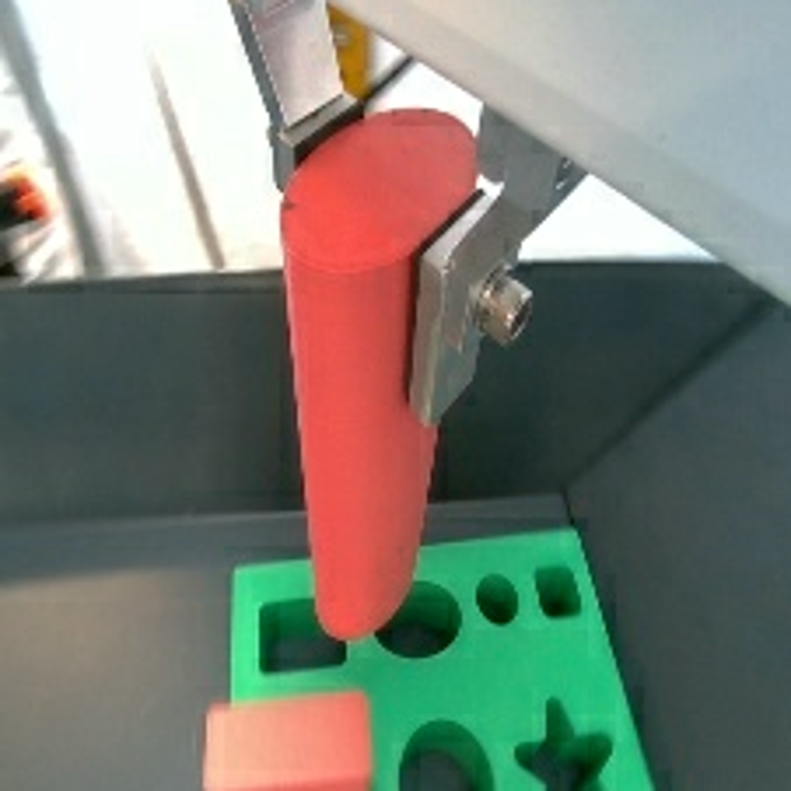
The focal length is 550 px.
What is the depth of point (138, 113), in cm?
34.3
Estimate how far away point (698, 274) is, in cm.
34.6
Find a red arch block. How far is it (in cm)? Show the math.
Location: (281, 764)
Edges: (203, 776), (371, 765)
Apparent size = √((371 - 203)² + (776 - 765)²) = 168 px
Real size ≈ 6.3 cm
Distance from the camera = focal length × real size / apparent size = 550 × 6.3 / 168 = 20.6 cm
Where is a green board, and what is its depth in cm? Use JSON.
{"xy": [582, 659], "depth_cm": 32.9}
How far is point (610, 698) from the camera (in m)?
0.318
